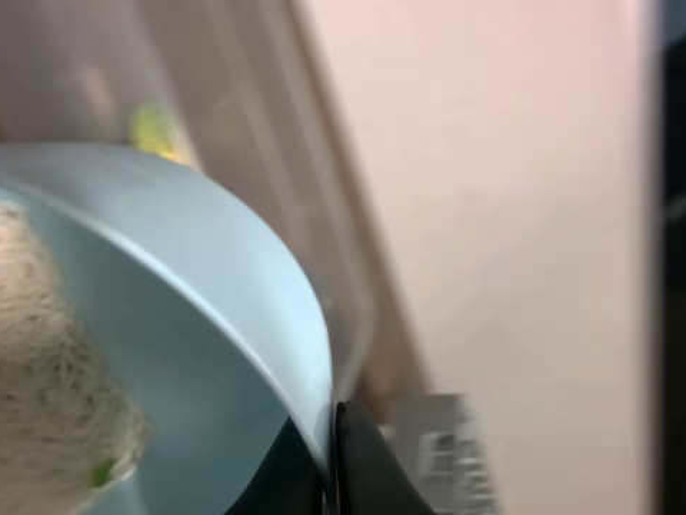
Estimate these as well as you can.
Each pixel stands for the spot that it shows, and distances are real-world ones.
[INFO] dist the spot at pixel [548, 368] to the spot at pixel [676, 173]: 36cm
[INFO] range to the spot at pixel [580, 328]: 74cm
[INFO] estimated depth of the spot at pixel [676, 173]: 61cm
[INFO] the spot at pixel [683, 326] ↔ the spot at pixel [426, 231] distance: 44cm
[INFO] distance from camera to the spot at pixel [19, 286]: 13cm
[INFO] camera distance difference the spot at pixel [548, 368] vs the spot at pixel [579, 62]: 26cm
